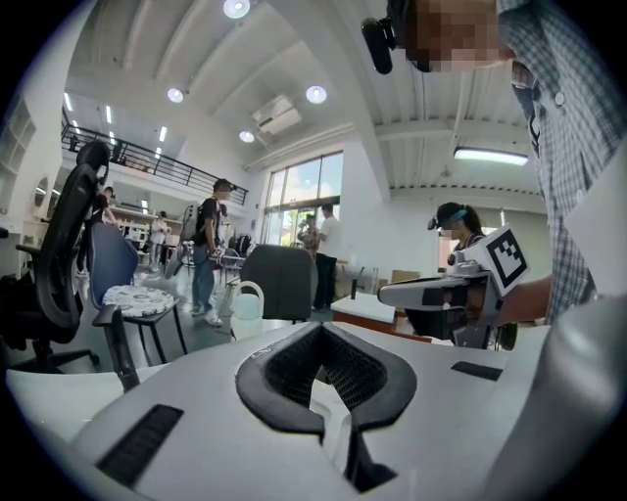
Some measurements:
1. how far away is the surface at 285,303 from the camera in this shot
773 mm
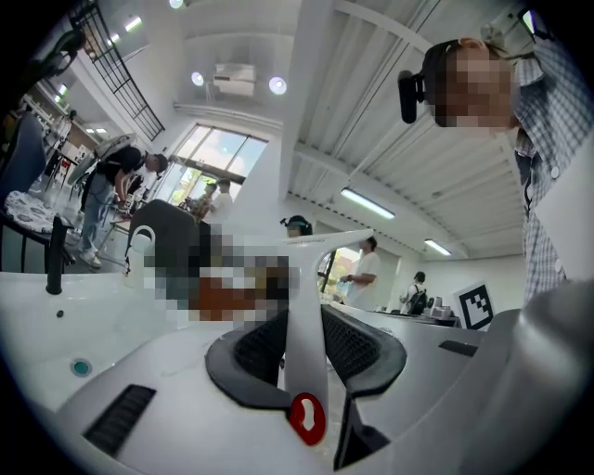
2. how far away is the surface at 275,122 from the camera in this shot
3867 mm
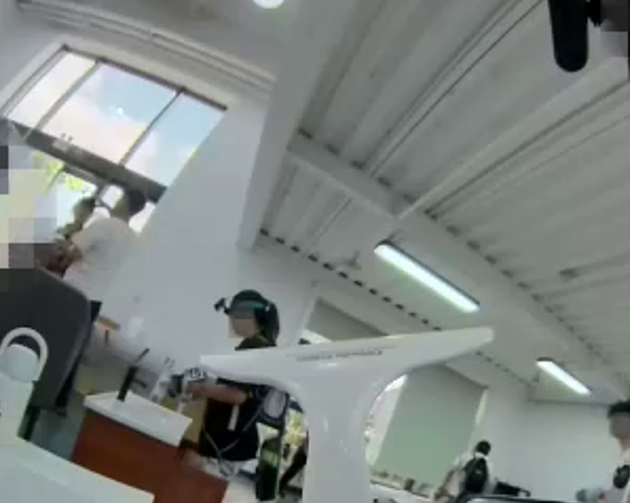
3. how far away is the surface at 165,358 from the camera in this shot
3052 mm
